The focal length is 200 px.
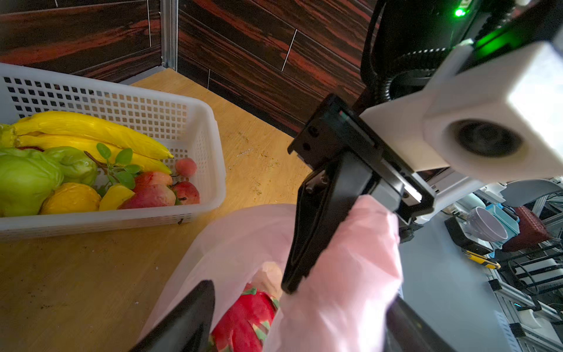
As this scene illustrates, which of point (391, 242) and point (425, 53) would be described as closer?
point (391, 242)

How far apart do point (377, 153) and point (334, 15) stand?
529 mm

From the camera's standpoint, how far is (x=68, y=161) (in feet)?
0.916

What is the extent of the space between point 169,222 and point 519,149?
1.334ft

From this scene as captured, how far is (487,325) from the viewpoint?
1.727 ft

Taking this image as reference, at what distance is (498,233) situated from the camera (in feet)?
2.137

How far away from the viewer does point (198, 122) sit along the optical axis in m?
0.434

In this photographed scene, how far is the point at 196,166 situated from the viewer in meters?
0.416

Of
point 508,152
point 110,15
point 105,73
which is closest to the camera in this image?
point 508,152

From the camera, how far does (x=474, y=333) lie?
0.491 m

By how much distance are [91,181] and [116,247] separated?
0.104 m

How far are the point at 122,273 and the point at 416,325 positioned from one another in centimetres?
37.9

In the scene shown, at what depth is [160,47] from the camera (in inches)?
24.15

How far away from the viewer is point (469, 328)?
0.496m

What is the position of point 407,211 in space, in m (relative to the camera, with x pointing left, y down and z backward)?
(-0.084, 0.022, -0.144)

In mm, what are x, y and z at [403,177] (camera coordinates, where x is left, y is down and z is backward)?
(-76, -1, -132)

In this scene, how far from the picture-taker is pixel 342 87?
595mm

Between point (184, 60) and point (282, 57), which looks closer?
point (282, 57)

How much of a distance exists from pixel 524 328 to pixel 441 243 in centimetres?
25.8

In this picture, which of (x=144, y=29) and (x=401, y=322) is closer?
(x=401, y=322)

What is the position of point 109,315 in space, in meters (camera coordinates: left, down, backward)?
(0.241, 0.169, -0.262)

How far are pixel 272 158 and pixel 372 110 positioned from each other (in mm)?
472

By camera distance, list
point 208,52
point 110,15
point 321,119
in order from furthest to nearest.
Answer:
point 208,52, point 110,15, point 321,119
